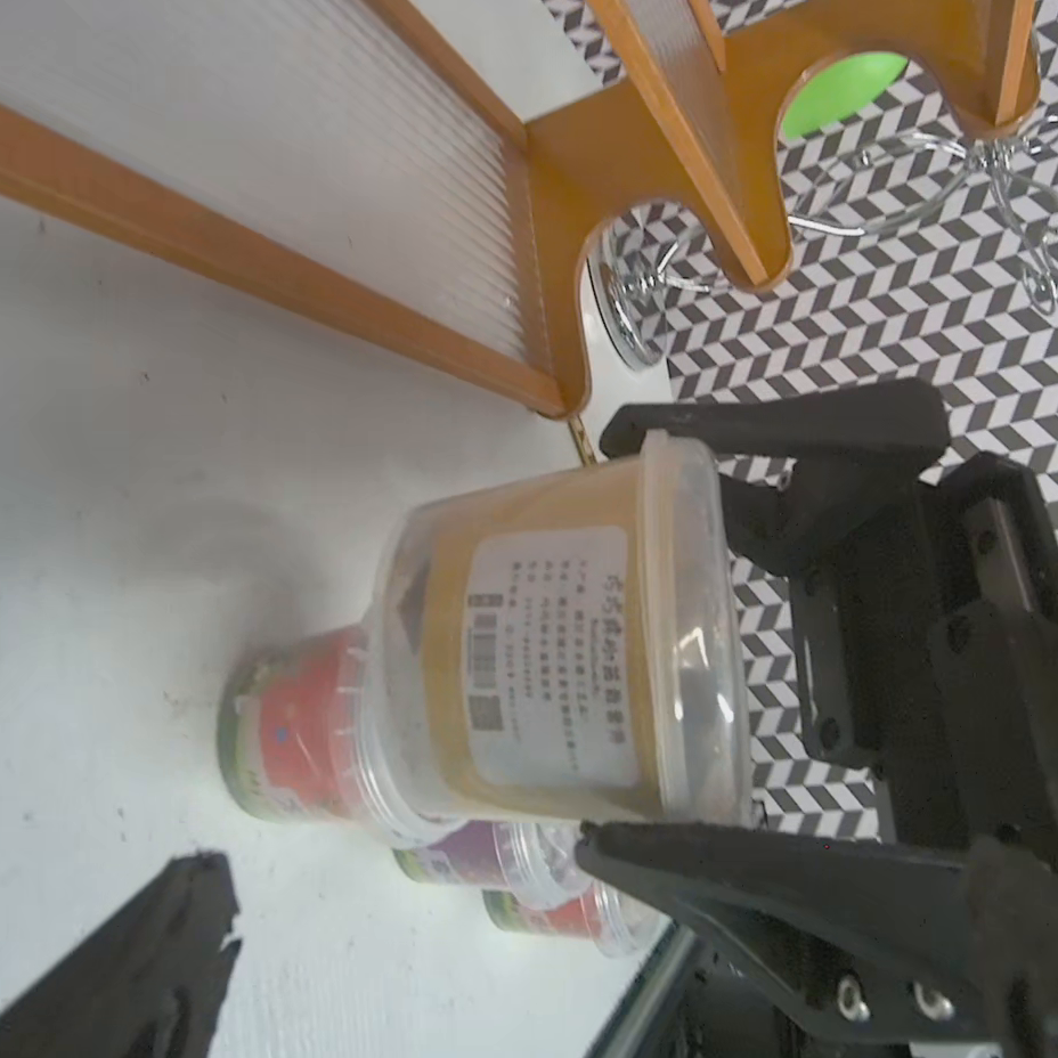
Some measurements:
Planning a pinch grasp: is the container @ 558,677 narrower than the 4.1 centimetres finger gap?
Nope

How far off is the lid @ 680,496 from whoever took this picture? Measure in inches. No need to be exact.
6 inches

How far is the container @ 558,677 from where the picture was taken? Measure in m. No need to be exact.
0.14 metres

